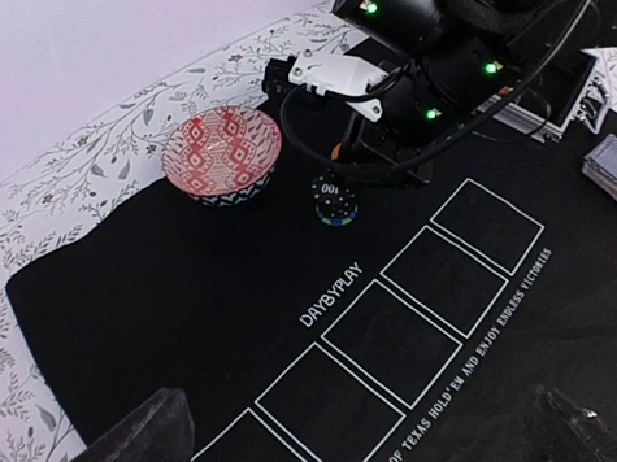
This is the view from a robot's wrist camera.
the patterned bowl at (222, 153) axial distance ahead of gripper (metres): 0.365
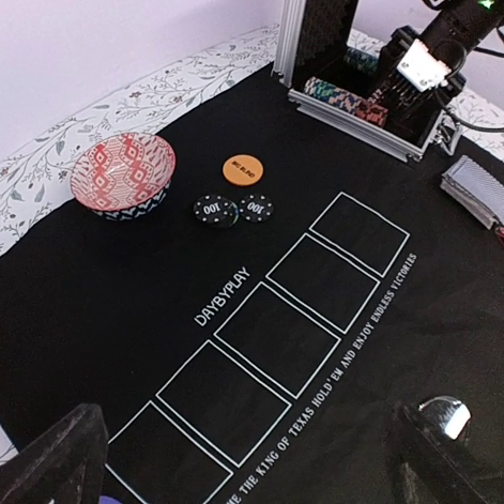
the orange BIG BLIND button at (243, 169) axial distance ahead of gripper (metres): 0.368
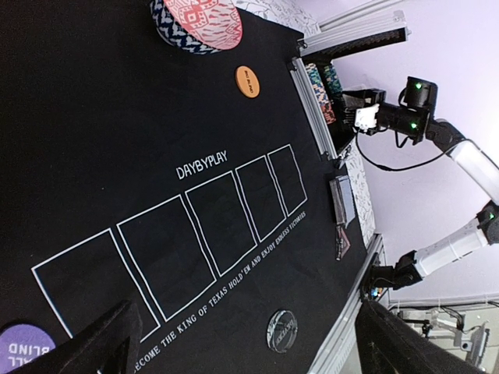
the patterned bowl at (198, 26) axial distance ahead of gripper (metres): 0.274
